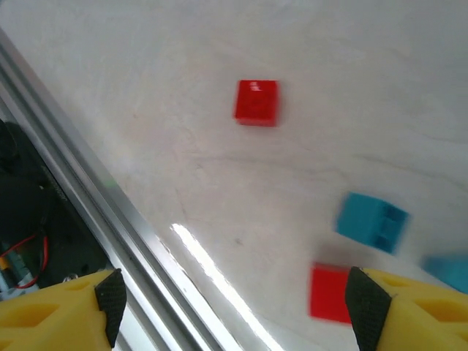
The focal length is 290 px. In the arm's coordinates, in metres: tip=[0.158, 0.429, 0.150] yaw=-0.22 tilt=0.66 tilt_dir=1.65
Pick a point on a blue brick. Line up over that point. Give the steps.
Blue brick: at (372, 221)
Spot straight below the gripper: (274, 250)
Gap right in the picture ≈ 0.067 m
Gap up in the picture ≈ 0.021 m
Picture right, in the arm's axes = (cos(yaw), sin(yaw)) = (cos(-0.22), sin(-0.22)) = (0.976, -0.218)
Picture up, in the arm's axes = (-sin(yaw), cos(yaw)) = (0.218, 0.976)
Move = gap right × picture right + gap up × picture up = 0.067 × (0.976, -0.218) + 0.021 × (0.218, 0.976) = (0.070, 0.006) m
New position = tip + move = (0.158, 0.429) + (0.070, 0.006) = (0.228, 0.435) m
Distance to move = √(0.070² + 0.006²) = 0.070 m
Lined up to begin with (within 0.02 m)? 0.070 ≥ 0.02, so no
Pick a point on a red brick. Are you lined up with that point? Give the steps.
Red brick: at (256, 102)
Spot straight below the gripper: (274, 250)
Gap right in the picture ≈ -0.007 m
Gap up in the picture ≈ 0.113 m
Picture right, in the arm's axes = (cos(yaw), sin(yaw)) = (cos(-0.22), sin(-0.22)) = (0.976, -0.218)
Picture up, in the arm's axes = (-sin(yaw), cos(yaw)) = (0.218, 0.976)
Move = gap right × picture right + gap up × picture up = -0.007 × (0.976, -0.218) + 0.113 × (0.218, 0.976) = (0.018, 0.112) m
New position = tip + move = (0.158, 0.429) + (0.018, 0.112) = (0.176, 0.541) m
Distance to move = √(0.018² + 0.112²) = 0.113 m
Lined up (within 0.02 m)? 0.113 ≥ 0.02, so no
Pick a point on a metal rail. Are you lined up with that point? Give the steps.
Metal rail: at (81, 198)
Spot straight below the gripper: (274, 250)
Gap right in the picture ≈ -0.185 m
Gap up in the picture ≈ 0.047 m
Picture right, in the arm's axes = (cos(yaw), sin(yaw)) = (cos(-0.22), sin(-0.22)) = (0.976, -0.218)
Picture up, in the arm's axes = (-sin(yaw), cos(yaw)) = (0.218, 0.976)
Move = gap right × picture right + gap up × picture up = -0.185 × (0.976, -0.218) + 0.047 × (0.218, 0.976) = (-0.170, 0.086) m
New position = tip + move = (0.158, 0.429) + (-0.170, 0.086) = (-0.012, 0.515) m
Distance to move = √((-0.170)² + 0.086²) = 0.191 m
Lined up (within 0.02 m)? 0.191 ≥ 0.02, so no
